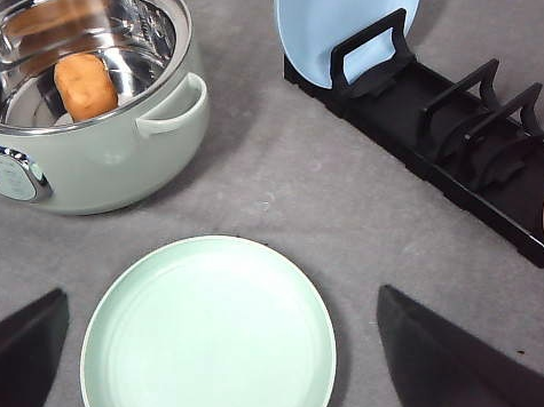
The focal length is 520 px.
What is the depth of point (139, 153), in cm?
45.8
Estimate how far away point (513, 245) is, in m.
0.465
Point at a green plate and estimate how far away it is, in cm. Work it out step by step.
Pixel: (209, 353)
Opposite edges: (84, 345), (334, 345)
Apparent size = 334 - 84 = 250 px
Actual size ≈ 20.1 cm
Distance from the camera = focal length * actual size / apparent size = 520 * 20.1 / 250 = 41.8 cm
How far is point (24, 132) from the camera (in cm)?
42.4
